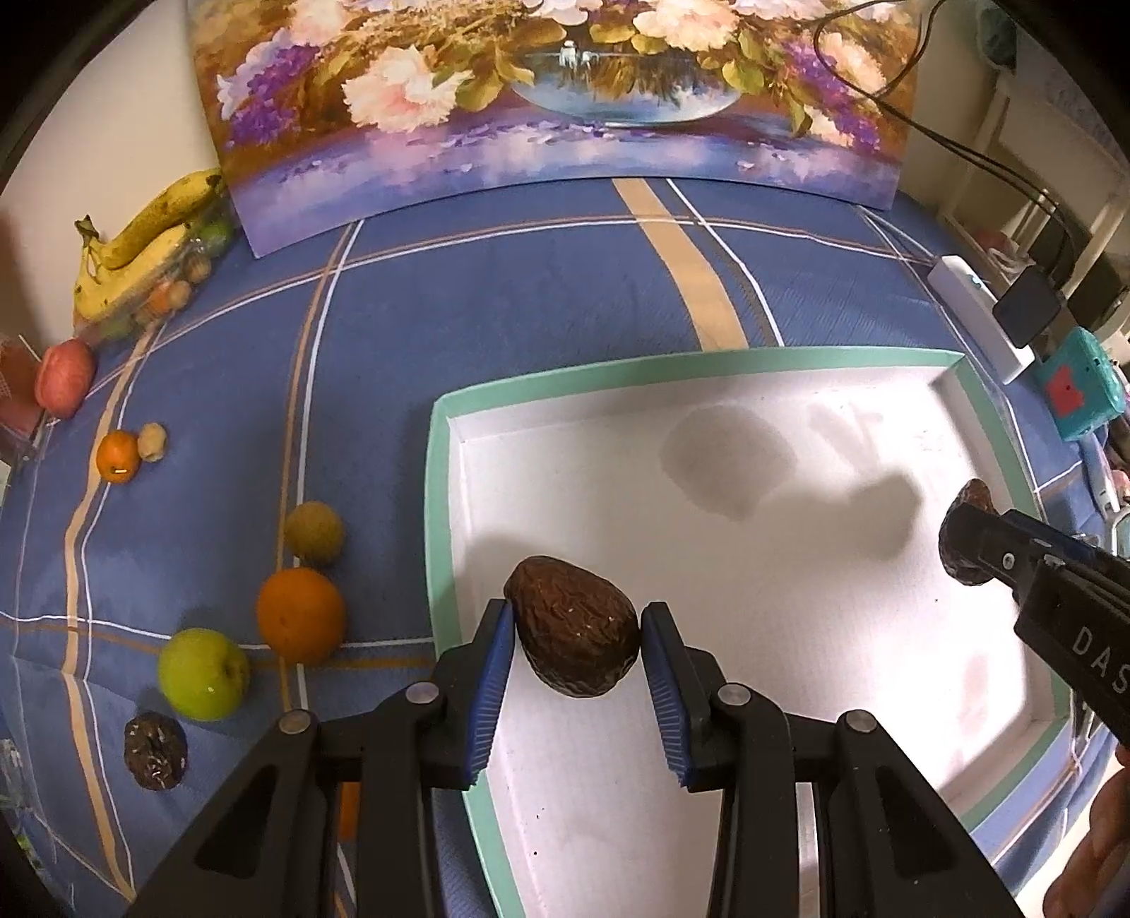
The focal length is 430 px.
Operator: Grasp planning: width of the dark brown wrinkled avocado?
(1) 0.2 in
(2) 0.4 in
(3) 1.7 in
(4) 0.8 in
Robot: 3
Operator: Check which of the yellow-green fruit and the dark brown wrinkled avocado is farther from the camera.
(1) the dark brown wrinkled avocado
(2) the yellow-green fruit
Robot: 2
